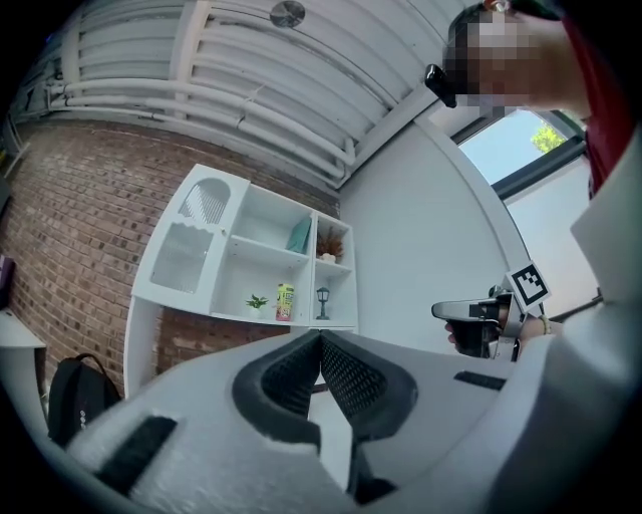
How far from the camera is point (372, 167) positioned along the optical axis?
134.1 centimetres

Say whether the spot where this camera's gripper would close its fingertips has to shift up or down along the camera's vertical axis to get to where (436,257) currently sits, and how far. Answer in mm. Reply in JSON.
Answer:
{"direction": "up", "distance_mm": 41}

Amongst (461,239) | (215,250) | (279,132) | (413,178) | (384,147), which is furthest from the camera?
(384,147)

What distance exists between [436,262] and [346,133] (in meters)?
1.49

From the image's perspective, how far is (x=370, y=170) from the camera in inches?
53.66

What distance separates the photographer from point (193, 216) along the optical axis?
0.51m

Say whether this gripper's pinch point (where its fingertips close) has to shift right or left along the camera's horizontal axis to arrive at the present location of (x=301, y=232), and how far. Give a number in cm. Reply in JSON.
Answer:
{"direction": "left", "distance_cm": 11.6}

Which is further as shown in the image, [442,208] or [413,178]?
[413,178]

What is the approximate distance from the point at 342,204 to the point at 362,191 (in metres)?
0.30

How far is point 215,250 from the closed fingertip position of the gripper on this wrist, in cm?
58.5

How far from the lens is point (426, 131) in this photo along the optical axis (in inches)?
32.82

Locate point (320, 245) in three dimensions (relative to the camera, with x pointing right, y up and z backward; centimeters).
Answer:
(-0.6, 6.1, -94.4)

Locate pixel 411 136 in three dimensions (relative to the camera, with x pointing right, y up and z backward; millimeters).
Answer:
(774, 1024, -984)

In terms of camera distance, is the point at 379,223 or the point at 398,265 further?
the point at 379,223

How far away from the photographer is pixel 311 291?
27.69 inches

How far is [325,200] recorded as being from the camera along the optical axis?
155.8cm

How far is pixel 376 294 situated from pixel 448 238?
0.56 metres

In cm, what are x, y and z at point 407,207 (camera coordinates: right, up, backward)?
(58.9, 32.7, -92.7)

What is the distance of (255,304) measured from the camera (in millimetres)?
636

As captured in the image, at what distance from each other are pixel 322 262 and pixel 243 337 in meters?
0.61

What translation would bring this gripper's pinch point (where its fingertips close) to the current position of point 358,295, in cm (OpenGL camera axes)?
(27.1, -25.1, -98.6)

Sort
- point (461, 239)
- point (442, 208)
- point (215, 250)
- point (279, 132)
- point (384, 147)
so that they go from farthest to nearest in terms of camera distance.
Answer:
1. point (384, 147)
2. point (279, 132)
3. point (442, 208)
4. point (461, 239)
5. point (215, 250)

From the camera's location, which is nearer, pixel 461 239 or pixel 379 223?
pixel 461 239

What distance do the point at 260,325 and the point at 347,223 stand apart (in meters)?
1.15

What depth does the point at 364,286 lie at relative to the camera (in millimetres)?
1073

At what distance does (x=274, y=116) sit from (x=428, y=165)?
1.15 m

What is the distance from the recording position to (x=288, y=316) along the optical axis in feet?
2.18
